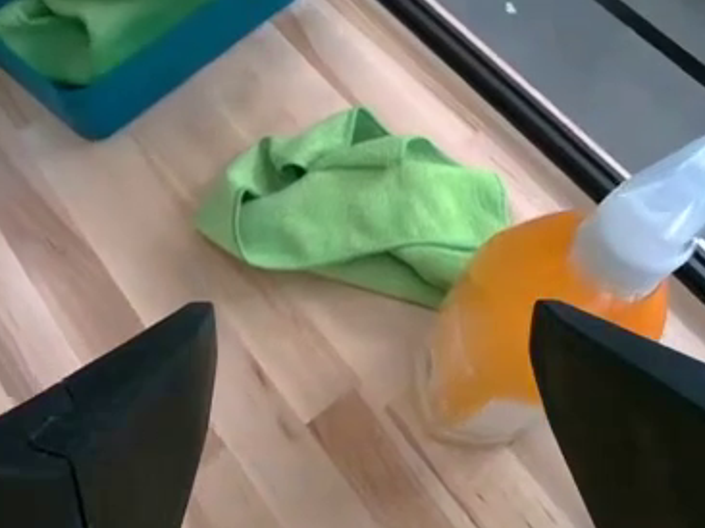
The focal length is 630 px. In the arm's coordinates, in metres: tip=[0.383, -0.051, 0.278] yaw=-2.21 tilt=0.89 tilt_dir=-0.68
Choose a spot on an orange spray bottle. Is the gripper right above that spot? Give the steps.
Orange spray bottle: pixel (501, 301)
Where the gripper would land: (317, 507)
Gap right in the picture ≈ 0.066 m
Gap up in the picture ≈ 0.060 m
Picture right, in the arm's axes = (cos(yaw), sin(yaw)) = (cos(-2.21), sin(-2.21)) = (-0.597, -0.803)
Picture up, in the arm's axes = (-sin(yaw), cos(yaw)) = (0.803, -0.597)
Move = gap right × picture right + gap up × picture up = 0.066 × (-0.597, -0.803) + 0.060 × (0.803, -0.597) = (0.009, -0.089) m
Target = tip + move = (0.383, -0.051) + (0.009, -0.089) = (0.392, -0.140) m
Length of the move = √(0.009² + (-0.089)²) = 0.089 m
Lined up (within 0.02 m)? 0.089 ≥ 0.02, so no
